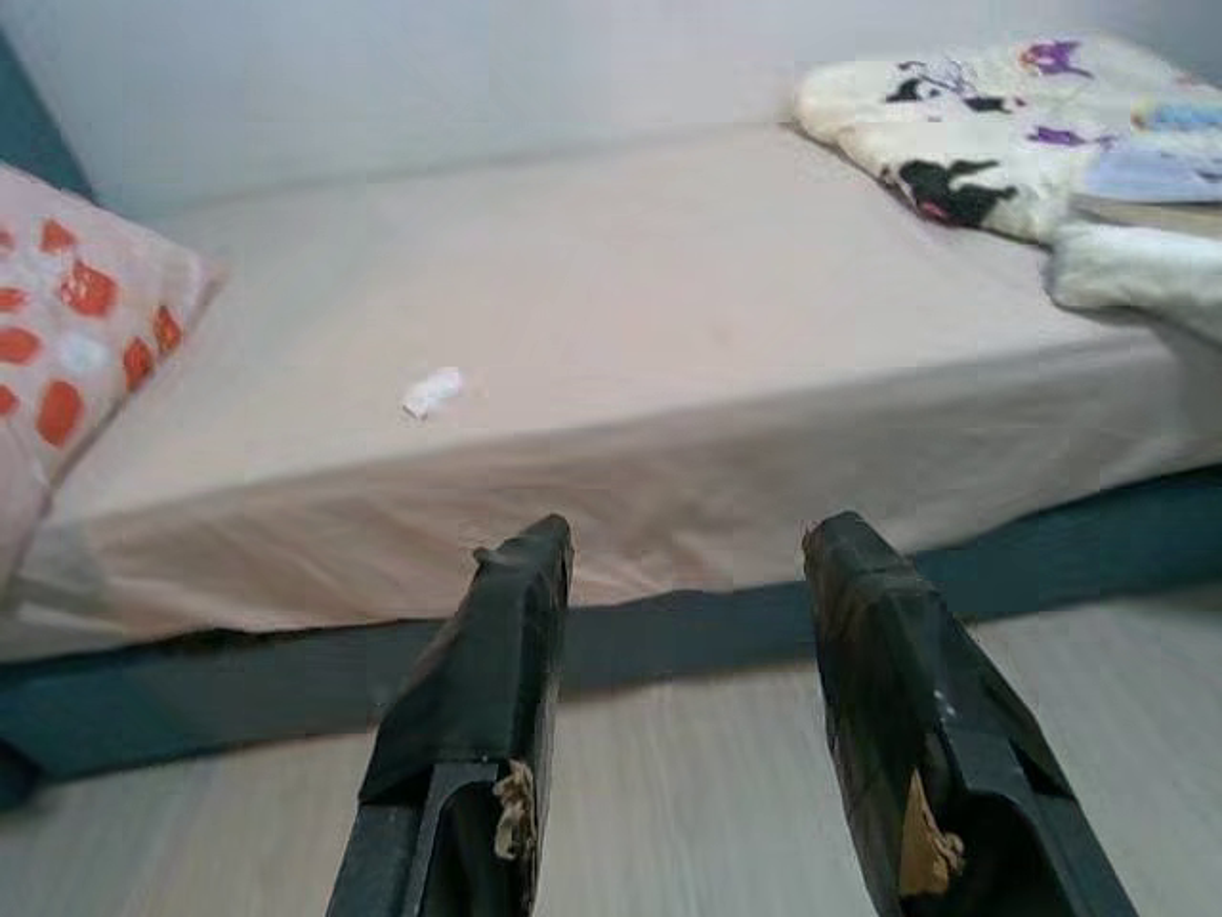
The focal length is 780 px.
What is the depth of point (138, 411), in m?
0.881
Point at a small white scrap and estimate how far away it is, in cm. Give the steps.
Pixel: (440, 386)
Edge pixels: (405, 411), (459, 372)
Size in pixels = sqrt((459 - 405)^2 + (411 - 372)^2) = 67 px
Real size ≈ 7.2 cm
Depth = focal length * real size / size in pixels = 780 * 7.2 / 67 = 83.8 cm
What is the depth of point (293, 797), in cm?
93.8
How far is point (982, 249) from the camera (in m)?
0.892
